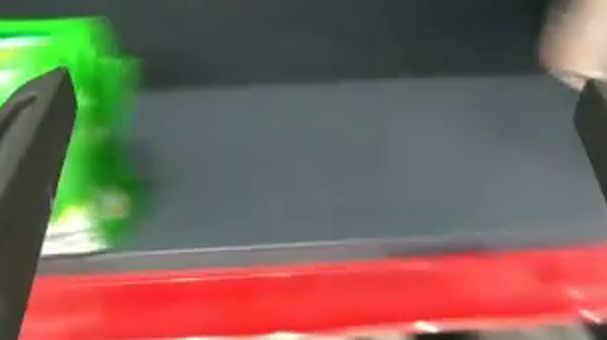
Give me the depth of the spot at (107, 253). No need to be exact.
12in.
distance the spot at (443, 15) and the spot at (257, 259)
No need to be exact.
10in.
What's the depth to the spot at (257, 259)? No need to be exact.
13in.
